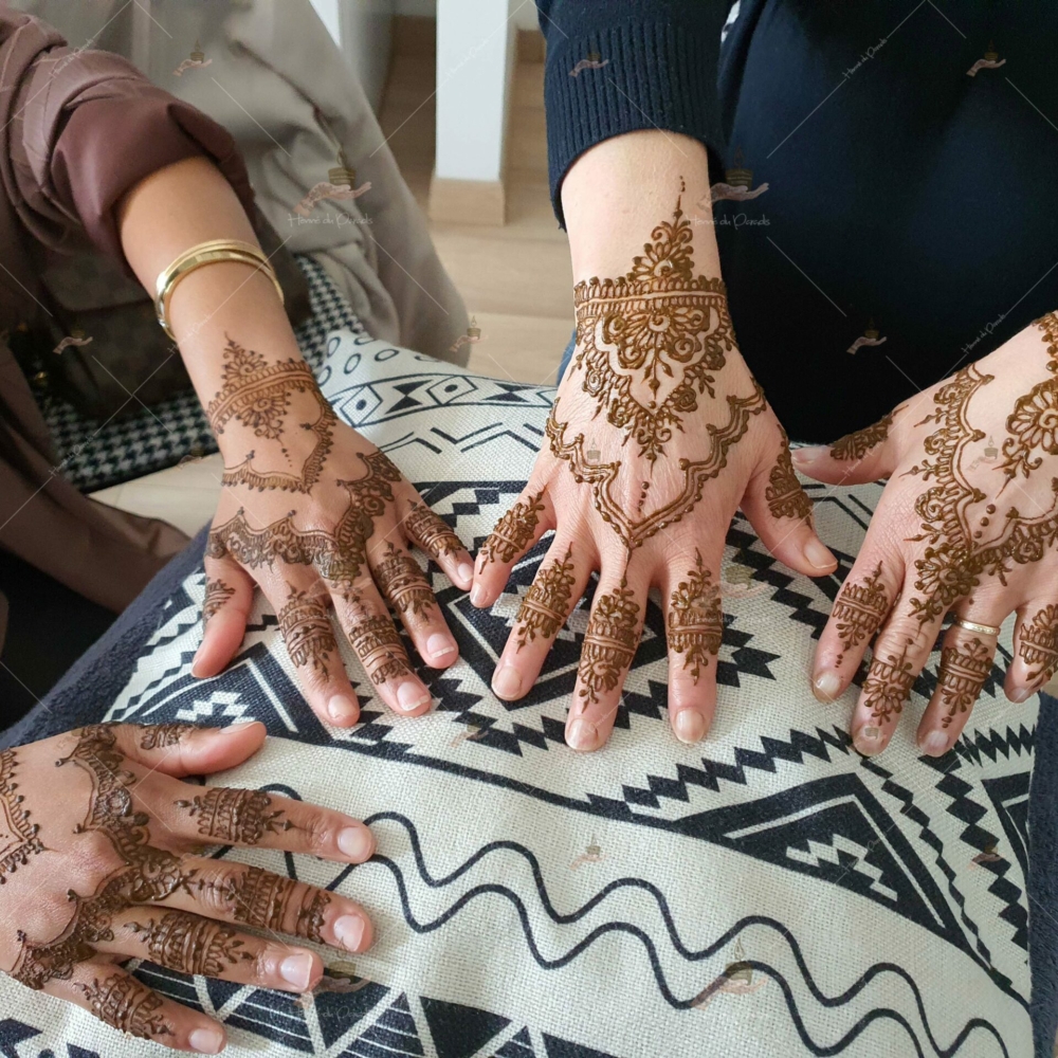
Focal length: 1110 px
Operator: the gold bangle bracelet or the sweater cuff nearer to camera
Tell me briefly.
Robot: The sweater cuff, I think.
Operator: pixel 626,678 or pixel 168,287 nearer to camera
Tell me briefly.
Robot: Pixel 626,678, I think.
Operator: Estimate, in the real 3D scene, the distance from the sweater cuff at 626,89 to the gold bangle bracelet at 201,260. Tell me briefly.
Robot: That's roughly 21.2 centimetres.
Operator: Please estimate how far pixel 168,287 lies from pixel 626,678. Tell me briefly.
Robot: My estimate is 28.3 centimetres.
Operator: Let me know the depth of pixel 967,77. Tell me briefly.
Robot: Estimated at 47.6 centimetres.
Operator: Depth estimate for pixel 331,443, please. Tell me briefly.
Robot: It's 48.3 centimetres away.
